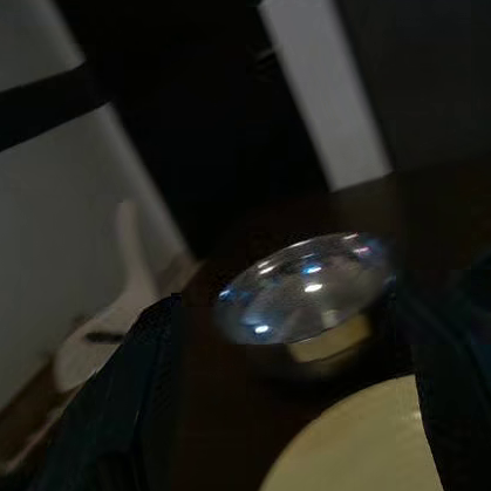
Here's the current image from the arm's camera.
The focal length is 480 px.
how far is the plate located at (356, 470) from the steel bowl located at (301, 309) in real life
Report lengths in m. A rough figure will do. 0.15 m
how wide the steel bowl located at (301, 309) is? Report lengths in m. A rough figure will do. 0.13 m
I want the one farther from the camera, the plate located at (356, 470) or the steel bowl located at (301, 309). the steel bowl
